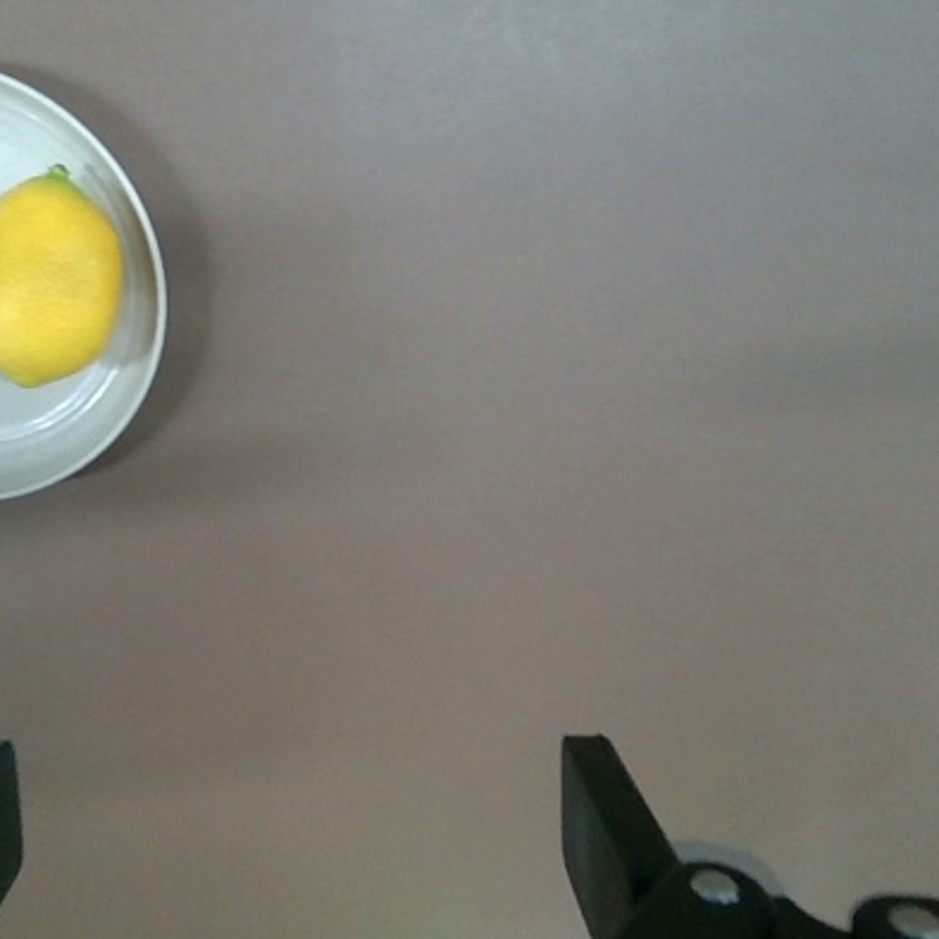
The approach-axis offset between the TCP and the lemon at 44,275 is 0.217 meters.
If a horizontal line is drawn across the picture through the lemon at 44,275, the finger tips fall below it.
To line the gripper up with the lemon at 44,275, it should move 0.110 meters to the left and 0.092 meters up.
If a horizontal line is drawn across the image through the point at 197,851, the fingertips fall above it.
